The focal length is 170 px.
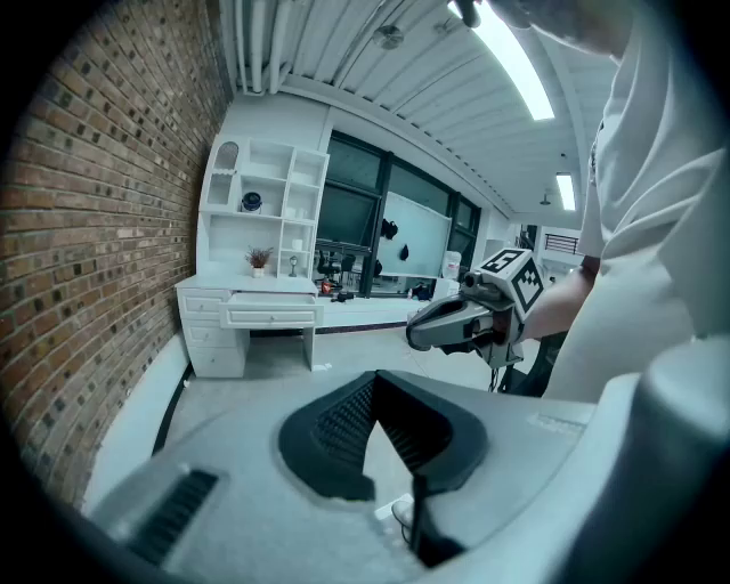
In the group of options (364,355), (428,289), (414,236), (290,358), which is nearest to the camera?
(290,358)

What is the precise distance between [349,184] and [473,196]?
8.679ft

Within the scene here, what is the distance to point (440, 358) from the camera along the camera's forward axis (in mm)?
1910

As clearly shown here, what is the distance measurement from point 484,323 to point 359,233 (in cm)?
235.2

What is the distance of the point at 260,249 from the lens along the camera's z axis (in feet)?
4.84

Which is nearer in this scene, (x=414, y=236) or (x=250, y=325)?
(x=250, y=325)

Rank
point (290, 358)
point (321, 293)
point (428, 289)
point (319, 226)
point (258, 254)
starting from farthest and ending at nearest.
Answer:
1. point (428, 289)
2. point (321, 293)
3. point (319, 226)
4. point (290, 358)
5. point (258, 254)

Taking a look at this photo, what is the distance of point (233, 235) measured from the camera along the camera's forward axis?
1321 millimetres

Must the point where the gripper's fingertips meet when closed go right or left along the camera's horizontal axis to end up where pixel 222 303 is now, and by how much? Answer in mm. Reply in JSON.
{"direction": "left", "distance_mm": 777}

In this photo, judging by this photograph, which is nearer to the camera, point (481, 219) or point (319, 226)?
point (319, 226)

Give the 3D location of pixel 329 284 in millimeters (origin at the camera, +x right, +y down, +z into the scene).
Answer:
(-548, -78, 2364)

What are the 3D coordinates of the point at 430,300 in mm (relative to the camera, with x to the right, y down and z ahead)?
(1156, 194, 3095)

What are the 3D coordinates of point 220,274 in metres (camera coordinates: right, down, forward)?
(-1.237, -0.133, 1.183)

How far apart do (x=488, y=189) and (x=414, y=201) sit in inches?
70.08

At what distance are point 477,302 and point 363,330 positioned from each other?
224.3cm

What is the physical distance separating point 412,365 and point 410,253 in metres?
1.82

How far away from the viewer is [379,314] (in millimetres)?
2431

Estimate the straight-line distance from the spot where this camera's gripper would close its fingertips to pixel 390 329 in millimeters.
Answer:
2523

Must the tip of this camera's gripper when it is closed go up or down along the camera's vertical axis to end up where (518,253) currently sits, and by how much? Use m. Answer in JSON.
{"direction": "up", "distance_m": 0.104}

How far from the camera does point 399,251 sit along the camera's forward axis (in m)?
2.72

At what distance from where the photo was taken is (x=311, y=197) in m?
1.54

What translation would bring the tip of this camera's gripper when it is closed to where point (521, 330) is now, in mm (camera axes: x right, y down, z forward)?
(194, 0, 70)

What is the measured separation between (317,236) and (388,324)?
160.6 cm

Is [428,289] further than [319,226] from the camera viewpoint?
Yes

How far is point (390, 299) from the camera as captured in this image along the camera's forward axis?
2.82 m

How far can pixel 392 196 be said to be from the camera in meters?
2.39

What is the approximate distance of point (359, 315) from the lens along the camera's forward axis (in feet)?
7.49
